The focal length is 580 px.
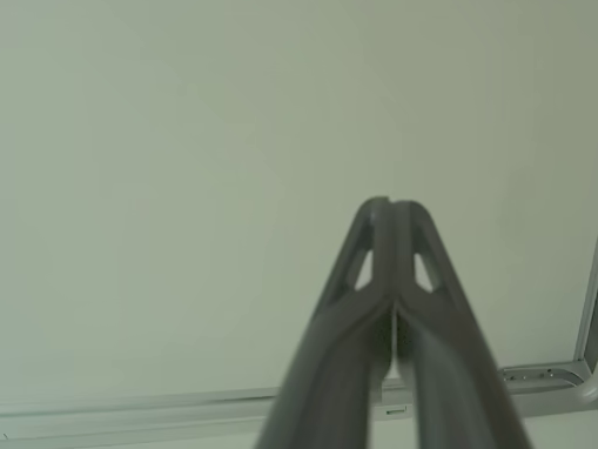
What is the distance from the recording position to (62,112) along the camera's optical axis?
86.7cm

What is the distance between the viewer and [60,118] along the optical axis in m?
0.87

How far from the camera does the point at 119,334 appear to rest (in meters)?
1.11

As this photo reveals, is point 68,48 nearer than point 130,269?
Yes

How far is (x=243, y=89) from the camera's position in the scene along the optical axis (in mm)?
832

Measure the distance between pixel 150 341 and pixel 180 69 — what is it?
20.97 inches

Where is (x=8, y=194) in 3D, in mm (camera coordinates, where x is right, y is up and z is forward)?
(-449, 49, 953)

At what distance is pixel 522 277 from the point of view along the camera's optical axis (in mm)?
1003

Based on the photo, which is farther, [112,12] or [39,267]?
[39,267]

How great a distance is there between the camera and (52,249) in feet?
3.32

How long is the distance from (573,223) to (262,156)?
534 millimetres

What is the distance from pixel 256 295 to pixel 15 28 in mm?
555

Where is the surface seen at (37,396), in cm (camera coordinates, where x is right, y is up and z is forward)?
(-50.4, -33.1, 121.6)

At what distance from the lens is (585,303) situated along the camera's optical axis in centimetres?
103.0

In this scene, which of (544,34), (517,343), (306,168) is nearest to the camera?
(544,34)

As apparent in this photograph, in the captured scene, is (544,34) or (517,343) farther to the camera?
(517,343)

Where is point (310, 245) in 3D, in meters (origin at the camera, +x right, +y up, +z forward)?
(0.021, -0.034, 0.983)

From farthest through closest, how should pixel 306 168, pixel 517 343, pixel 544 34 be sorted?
pixel 517 343 → pixel 306 168 → pixel 544 34

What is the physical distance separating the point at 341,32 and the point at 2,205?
600 millimetres

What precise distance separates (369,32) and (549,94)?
287mm

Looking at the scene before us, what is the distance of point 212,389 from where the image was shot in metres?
1.19

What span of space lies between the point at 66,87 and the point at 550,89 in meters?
0.70

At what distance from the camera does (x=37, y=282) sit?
1.05 meters
